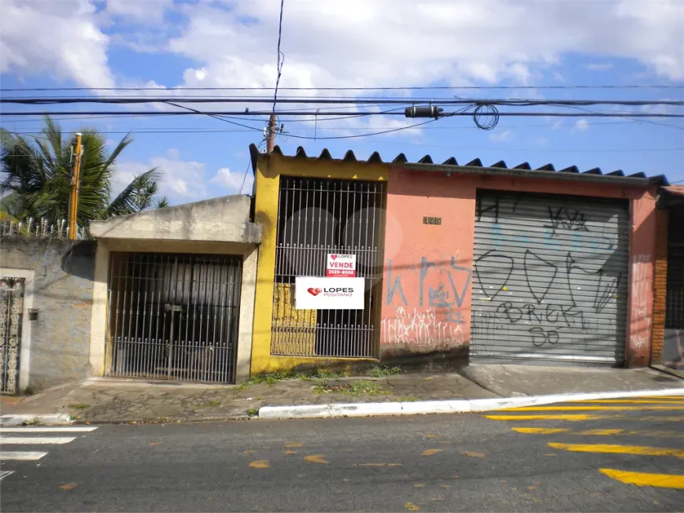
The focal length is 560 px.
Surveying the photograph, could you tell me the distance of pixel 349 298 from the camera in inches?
382

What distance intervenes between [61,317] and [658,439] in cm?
901

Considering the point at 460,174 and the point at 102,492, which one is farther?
the point at 460,174

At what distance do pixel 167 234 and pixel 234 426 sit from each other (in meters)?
3.69

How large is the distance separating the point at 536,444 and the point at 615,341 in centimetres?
543

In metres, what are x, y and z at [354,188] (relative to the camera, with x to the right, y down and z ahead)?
(0.22, -1.21, 9.91)

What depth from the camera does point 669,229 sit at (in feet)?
33.6

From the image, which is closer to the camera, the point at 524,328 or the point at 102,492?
the point at 102,492

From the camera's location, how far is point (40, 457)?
560 cm

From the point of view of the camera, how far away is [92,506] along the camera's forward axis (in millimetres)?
4290

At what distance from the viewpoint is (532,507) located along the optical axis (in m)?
4.17

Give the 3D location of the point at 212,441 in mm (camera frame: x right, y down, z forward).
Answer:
(-1414, 2017, 6099)

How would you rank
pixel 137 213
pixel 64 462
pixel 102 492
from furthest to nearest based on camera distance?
pixel 137 213 > pixel 64 462 > pixel 102 492

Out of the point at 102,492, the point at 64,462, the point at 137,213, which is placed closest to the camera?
the point at 102,492

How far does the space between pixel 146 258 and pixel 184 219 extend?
145cm

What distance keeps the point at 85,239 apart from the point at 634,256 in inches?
384

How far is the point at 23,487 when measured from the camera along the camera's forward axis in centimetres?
475

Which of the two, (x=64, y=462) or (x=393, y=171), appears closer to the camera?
(x=64, y=462)

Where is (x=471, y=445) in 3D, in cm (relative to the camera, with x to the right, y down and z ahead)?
(133, 193, 572)

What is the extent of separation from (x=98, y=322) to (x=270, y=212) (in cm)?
352

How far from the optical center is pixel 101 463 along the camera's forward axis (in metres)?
5.37

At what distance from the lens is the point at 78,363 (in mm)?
9597

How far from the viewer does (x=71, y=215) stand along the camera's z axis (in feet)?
42.6
